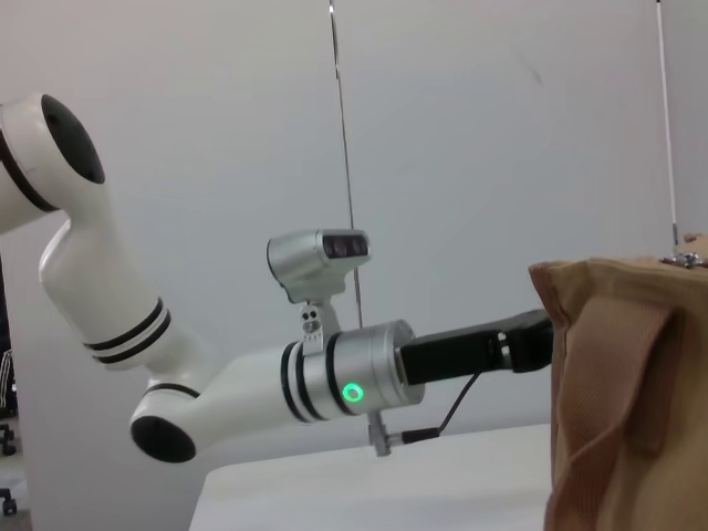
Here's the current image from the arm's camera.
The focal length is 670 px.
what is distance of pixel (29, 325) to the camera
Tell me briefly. 77.0 centimetres from the camera.
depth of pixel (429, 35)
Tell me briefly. 78.5 centimetres or so.
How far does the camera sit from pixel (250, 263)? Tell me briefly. Around 78.6 centimetres.
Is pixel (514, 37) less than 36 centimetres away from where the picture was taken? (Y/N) N
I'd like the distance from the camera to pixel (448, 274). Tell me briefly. Maybe 80.7 centimetres.
